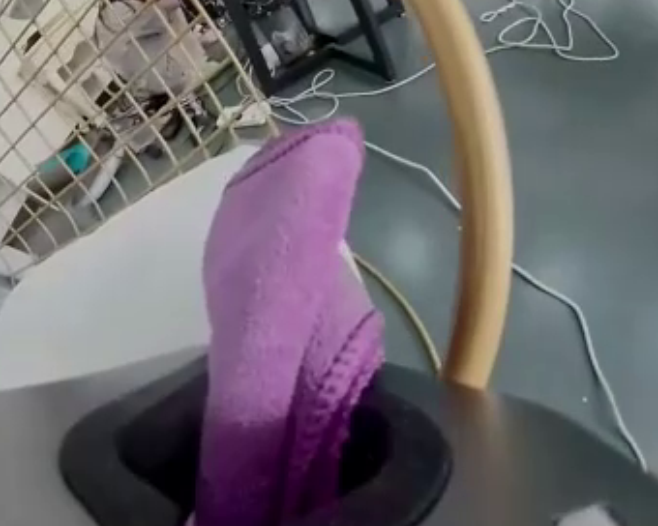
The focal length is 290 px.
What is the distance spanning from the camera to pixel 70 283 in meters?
0.223

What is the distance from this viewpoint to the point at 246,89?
3.289 feet

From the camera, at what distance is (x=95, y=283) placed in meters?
0.215

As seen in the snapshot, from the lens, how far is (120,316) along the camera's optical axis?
19.0 centimetres

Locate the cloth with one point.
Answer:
(287, 296)

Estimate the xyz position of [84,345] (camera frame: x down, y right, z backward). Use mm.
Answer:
(79, -198, -192)

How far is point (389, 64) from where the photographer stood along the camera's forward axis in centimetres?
71.5

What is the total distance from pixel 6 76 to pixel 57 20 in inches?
22.87

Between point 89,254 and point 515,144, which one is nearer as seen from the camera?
point 89,254

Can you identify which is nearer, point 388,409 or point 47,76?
point 388,409

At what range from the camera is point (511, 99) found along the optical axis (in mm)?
621

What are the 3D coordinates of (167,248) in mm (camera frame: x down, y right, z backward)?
(-8, -117, -192)

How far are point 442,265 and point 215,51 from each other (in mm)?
1626

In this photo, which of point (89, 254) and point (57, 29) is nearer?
point (89, 254)

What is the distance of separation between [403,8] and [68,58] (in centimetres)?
203.5

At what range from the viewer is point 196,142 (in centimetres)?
99.2

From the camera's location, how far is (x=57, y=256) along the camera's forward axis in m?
0.243

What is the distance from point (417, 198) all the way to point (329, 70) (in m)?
0.598

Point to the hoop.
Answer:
[467, 124]
